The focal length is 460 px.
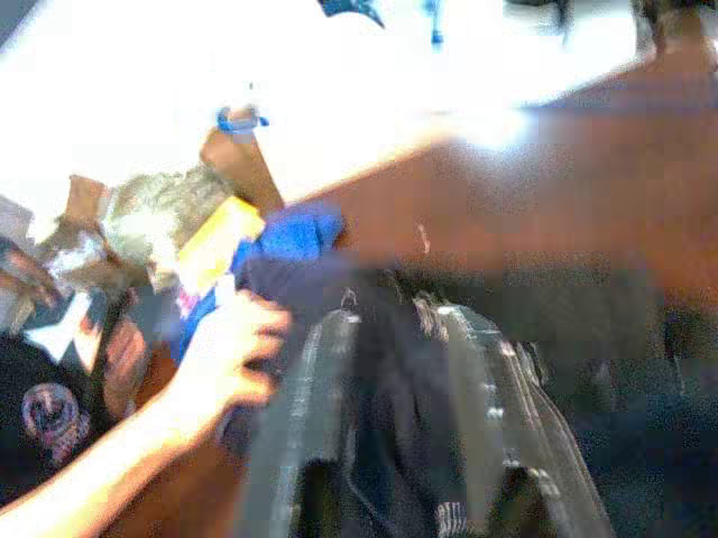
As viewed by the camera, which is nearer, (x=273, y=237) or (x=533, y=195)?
(x=533, y=195)

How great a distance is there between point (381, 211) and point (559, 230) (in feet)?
0.70

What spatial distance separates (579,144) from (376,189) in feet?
0.78

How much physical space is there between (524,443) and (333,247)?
49.4 centimetres

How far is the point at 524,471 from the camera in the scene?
6.5 cm

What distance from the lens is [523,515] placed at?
0.06 metres

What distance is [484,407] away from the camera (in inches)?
2.93

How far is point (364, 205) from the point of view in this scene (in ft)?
1.85

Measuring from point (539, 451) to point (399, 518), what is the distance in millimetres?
257

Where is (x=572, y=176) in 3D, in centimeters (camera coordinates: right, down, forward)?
(18.7, -8.2, 40.6)

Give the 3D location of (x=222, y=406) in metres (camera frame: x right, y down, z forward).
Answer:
(-0.122, 0.120, 0.394)

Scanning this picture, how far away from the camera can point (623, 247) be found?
1.120ft

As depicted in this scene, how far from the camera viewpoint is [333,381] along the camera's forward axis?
0.266 feet

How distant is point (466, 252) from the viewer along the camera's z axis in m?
0.43

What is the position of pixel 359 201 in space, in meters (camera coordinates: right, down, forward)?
(-0.005, -0.084, 0.574)

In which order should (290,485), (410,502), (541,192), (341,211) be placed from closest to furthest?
(290,485) → (410,502) → (541,192) → (341,211)

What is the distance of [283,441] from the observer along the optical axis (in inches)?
2.76

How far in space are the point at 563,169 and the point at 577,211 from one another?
5.3 cm

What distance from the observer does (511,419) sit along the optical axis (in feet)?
0.23

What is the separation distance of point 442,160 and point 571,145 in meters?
0.14

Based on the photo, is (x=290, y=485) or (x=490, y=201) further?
(x=490, y=201)

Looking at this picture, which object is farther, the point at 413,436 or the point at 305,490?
the point at 413,436

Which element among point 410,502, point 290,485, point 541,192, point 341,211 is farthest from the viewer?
point 341,211
